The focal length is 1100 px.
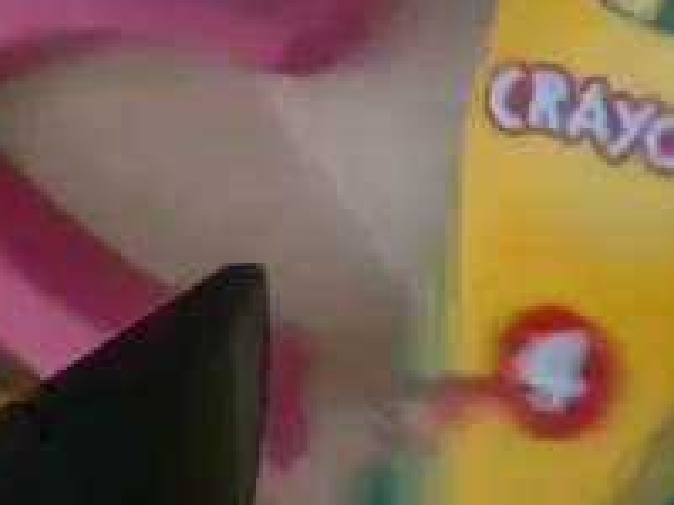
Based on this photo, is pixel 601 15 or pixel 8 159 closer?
pixel 601 15

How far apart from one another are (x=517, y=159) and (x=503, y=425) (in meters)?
0.032

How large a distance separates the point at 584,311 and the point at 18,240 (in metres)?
0.083

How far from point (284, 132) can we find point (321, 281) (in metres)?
0.021

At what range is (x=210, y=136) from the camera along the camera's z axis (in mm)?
157

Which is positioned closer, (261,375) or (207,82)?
(261,375)

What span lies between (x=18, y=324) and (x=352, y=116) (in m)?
0.056

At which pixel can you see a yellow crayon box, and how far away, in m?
(662,220), 0.120 m

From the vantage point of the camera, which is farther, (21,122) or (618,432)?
(21,122)

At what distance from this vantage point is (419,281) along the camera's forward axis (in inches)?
5.71

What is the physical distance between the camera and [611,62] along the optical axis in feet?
0.390

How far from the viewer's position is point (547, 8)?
121 mm

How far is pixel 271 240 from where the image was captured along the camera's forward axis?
0.155m

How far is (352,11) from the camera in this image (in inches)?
5.37

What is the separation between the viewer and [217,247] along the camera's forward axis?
160mm

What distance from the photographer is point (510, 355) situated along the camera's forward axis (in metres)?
0.131

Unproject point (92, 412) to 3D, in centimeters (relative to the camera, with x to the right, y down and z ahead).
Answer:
(-1.6, 1.0, 7.5)

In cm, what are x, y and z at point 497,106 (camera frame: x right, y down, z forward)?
(1.9, -1.7, 12.6)
